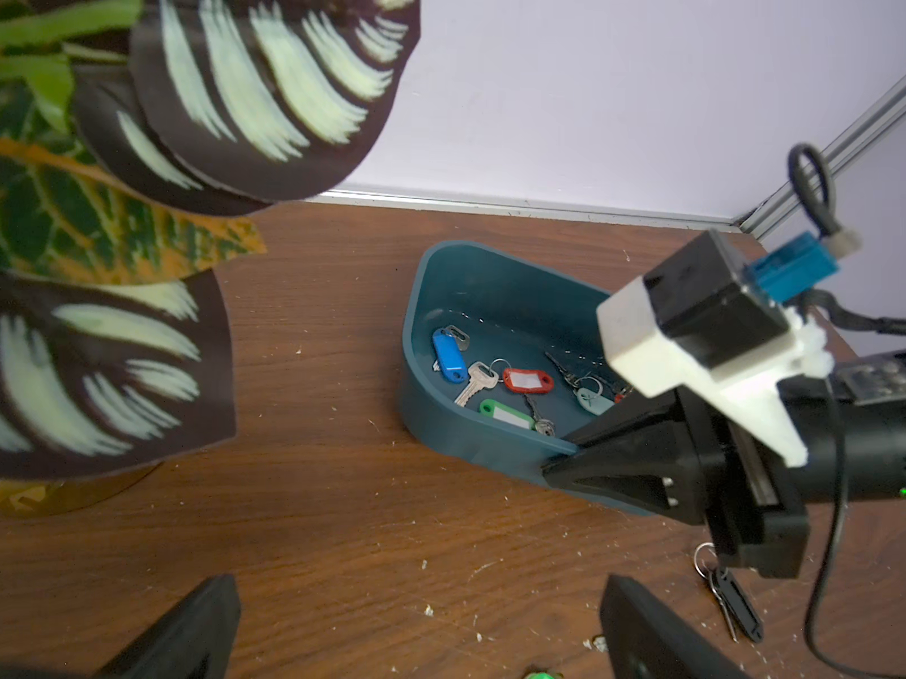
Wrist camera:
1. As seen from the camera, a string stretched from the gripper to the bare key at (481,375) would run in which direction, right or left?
right
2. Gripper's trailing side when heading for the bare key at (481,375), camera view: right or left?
left
